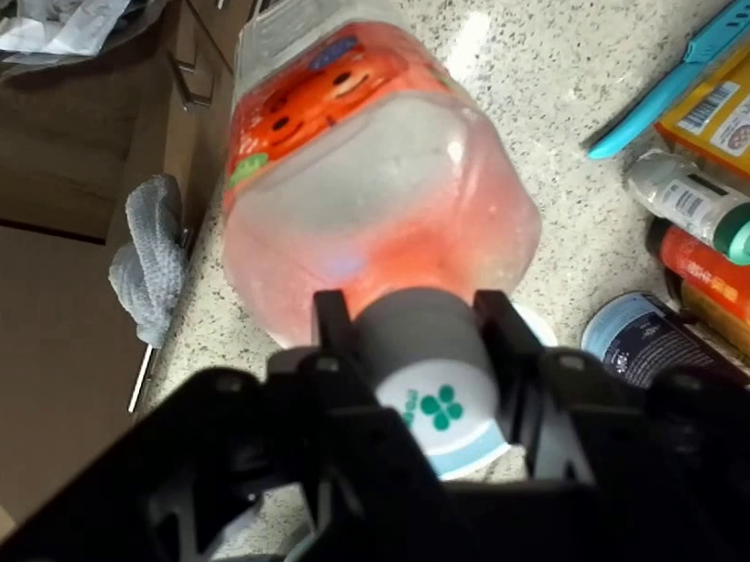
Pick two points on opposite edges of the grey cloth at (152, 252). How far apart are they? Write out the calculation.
True size: about 14.3 cm
Endpoints: (135, 324), (172, 177)
Size in pixels = sqrt((172 - 135)^2 + (324 - 177)^2) = 152 px
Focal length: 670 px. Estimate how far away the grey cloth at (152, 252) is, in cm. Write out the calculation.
Depth = focal length * true size / size in pixels = 670 * 14.3 / 152 = 63.0 cm
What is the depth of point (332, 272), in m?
0.18
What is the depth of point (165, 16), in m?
1.12
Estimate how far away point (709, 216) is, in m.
0.47
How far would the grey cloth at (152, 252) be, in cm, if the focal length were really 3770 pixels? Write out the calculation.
Depth = focal length * true size / size in pixels = 3770 * 14.3 / 152 = 354.7 cm
